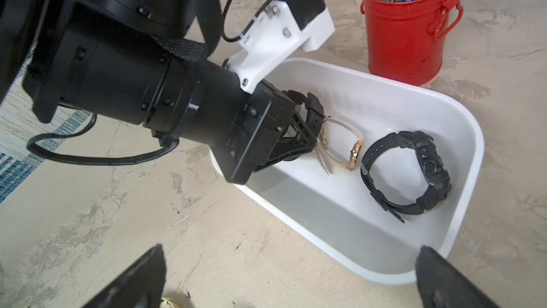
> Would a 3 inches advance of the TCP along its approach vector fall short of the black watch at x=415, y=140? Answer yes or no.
Yes.
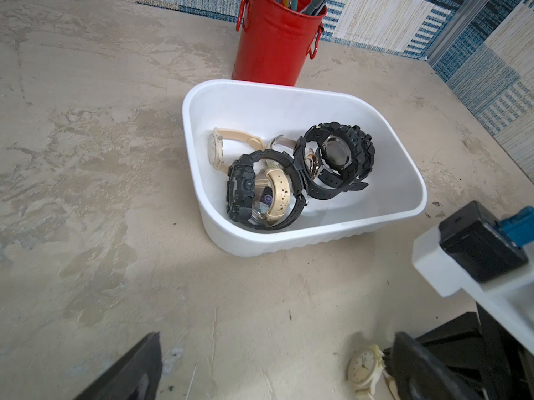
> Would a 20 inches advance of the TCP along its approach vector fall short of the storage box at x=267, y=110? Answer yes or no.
No.
